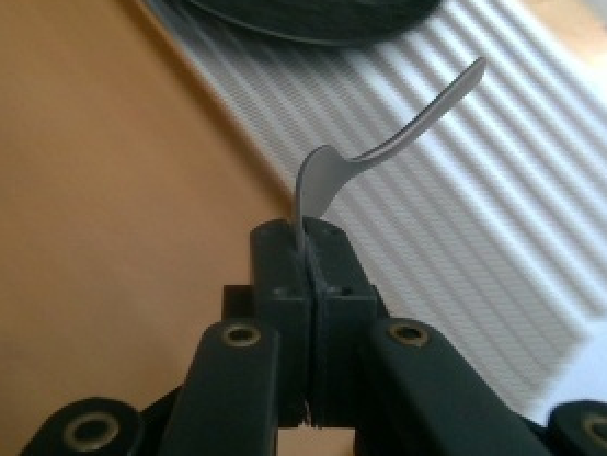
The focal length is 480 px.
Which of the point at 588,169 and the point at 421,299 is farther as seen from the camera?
the point at 588,169

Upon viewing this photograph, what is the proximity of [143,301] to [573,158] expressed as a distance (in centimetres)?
24.5

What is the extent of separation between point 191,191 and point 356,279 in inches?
4.80

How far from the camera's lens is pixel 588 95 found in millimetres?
309

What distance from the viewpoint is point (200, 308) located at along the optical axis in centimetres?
17.6

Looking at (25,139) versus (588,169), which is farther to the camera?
(588,169)

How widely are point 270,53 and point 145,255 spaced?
0.402ft

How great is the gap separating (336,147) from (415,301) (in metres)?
0.079

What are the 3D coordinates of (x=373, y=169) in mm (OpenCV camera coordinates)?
(33, -28, 233)

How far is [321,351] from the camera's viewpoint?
0.265 ft

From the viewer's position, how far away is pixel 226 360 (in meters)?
0.066

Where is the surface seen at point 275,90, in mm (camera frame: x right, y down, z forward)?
(-14, -66, 230)

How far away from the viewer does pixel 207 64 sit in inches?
8.76

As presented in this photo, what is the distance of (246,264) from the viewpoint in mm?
189

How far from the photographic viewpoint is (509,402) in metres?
0.212

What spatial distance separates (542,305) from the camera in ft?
0.779

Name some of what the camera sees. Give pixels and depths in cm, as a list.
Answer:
- striped placemat (470, 189): 24.9 cm

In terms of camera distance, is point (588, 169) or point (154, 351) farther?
point (588, 169)
